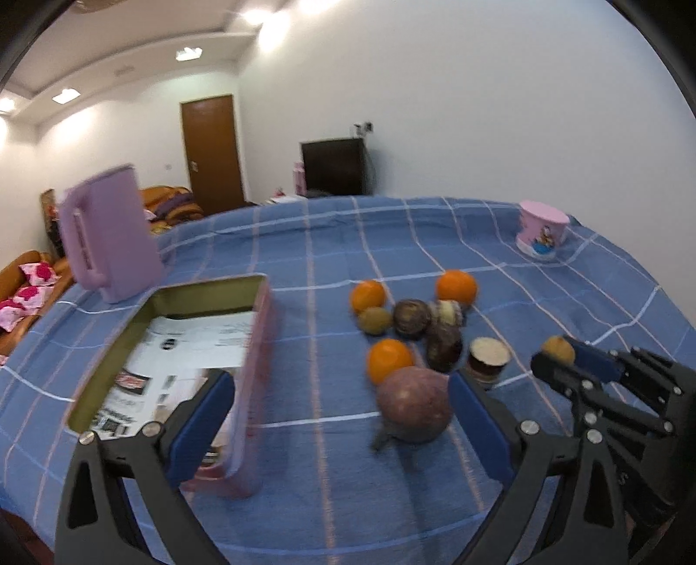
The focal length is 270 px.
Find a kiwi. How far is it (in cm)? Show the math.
Location: (375, 320)
Opposite edges: (357, 322), (391, 322)
Apparent span = 391 − 357 = 34 px
Actual span ≈ 3.1 cm
Depth = focal length × actual span ÷ apparent span = 270 × 3.1 ÷ 34 = 24.6 cm
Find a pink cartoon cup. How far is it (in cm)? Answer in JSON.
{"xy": [542, 230], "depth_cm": 34.3}
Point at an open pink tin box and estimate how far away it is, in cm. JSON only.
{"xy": [183, 348], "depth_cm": 23.5}
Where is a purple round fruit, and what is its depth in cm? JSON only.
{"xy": [413, 404], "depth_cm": 13.1}
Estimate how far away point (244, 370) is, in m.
0.154
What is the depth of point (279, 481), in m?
0.130
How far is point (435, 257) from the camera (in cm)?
37.6
